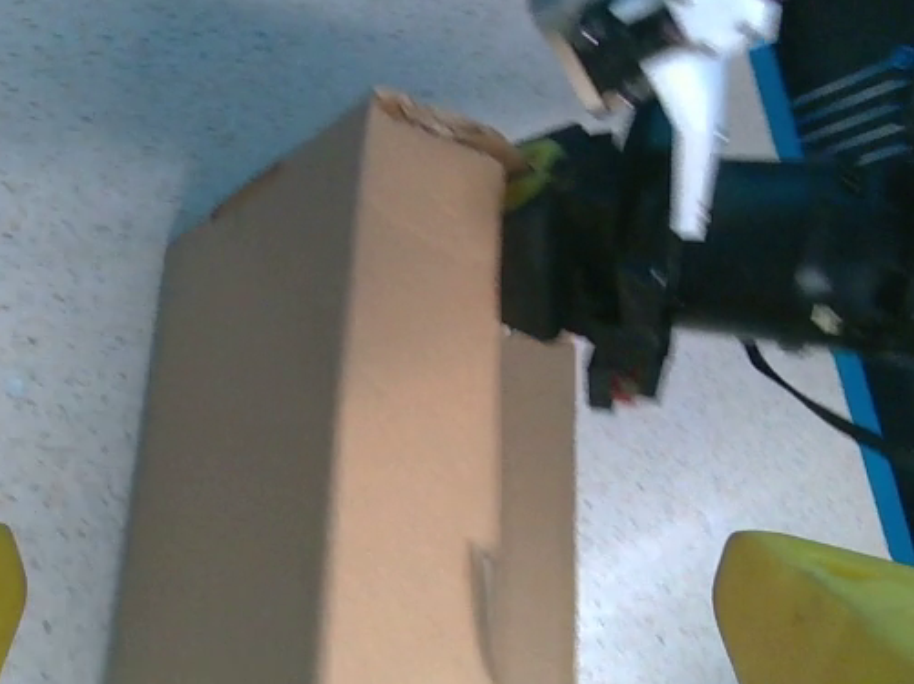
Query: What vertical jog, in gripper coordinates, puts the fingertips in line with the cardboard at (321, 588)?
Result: down 7.0 cm
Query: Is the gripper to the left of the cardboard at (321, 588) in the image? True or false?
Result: false
